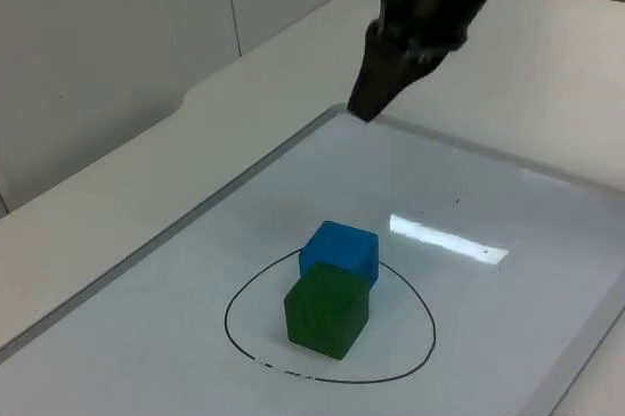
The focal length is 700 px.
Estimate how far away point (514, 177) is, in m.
0.691
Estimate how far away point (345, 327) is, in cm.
52.4
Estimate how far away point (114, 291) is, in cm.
64.2
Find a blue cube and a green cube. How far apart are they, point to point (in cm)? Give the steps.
Blue cube: pixel (341, 251), depth ~ 55.9 cm
Green cube: pixel (325, 311), depth ~ 51.3 cm
Gap across the image ~ 4.9 cm
Depth gap = 55.9 - 51.3 = 4.6 cm
Straight-line distance = sqrt(gap across the image**2 + depth gap**2) = sqrt(4.9**2 + 4.6**2) = 6.7 cm
